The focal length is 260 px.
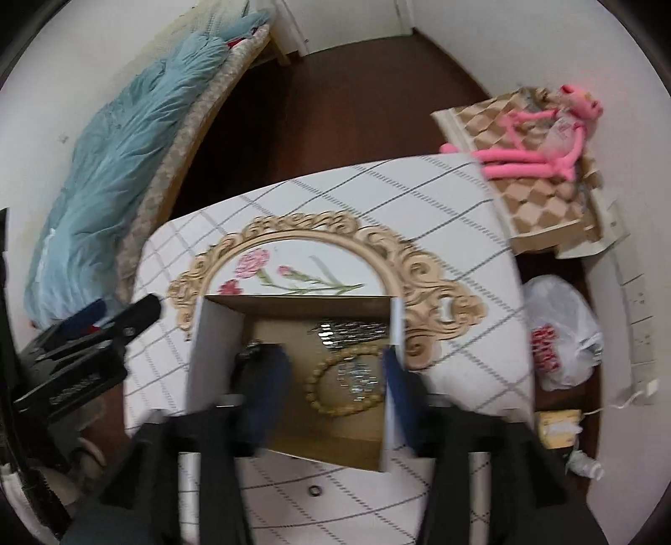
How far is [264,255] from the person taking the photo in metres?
0.303

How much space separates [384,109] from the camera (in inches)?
37.79

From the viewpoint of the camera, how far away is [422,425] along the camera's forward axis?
75 mm

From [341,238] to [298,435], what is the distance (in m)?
0.205

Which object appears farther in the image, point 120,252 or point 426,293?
point 120,252

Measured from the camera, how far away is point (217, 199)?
3.506 ft

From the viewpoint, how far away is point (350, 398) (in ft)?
0.716

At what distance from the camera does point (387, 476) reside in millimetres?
185

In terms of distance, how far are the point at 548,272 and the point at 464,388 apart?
590 millimetres

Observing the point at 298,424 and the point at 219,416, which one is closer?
the point at 219,416

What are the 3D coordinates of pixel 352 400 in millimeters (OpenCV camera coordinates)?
(17, 104, 217)

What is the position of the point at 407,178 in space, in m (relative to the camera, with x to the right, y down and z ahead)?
(0.087, -0.126, 0.279)

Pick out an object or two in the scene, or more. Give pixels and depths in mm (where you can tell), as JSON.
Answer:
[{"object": "small ring", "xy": [315, 489]}, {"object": "box", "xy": [214, 356], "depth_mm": 229}, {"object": "table", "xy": [461, 196], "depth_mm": 250}, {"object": "bead bracelet", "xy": [331, 385]}]

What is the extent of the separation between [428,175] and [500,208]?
12.35 inches

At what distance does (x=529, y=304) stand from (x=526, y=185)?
0.280m

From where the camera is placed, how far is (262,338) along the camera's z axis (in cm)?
26.5

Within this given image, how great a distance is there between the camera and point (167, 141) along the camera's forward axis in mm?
546

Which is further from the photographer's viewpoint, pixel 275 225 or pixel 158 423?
pixel 275 225
